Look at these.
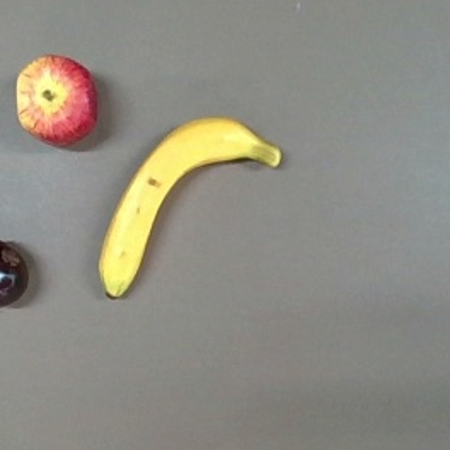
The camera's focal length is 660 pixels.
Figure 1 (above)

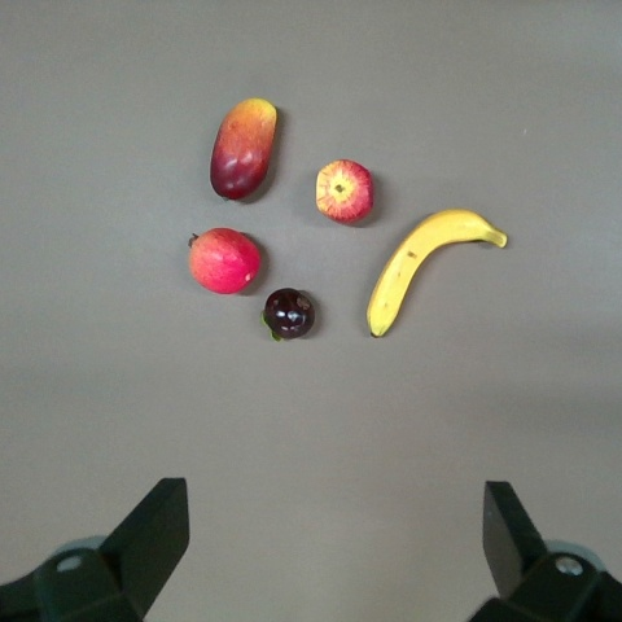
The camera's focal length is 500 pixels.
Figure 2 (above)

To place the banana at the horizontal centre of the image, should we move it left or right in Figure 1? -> Right.
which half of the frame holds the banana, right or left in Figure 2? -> Right.
